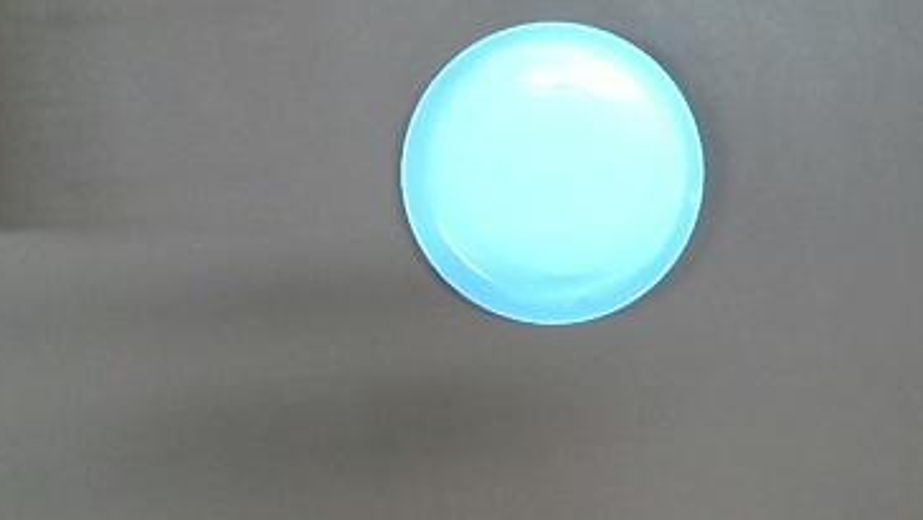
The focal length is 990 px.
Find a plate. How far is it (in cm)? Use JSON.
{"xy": [556, 173], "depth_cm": 61.5}
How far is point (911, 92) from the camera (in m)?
0.603
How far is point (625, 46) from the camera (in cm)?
59.9
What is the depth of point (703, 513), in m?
0.639
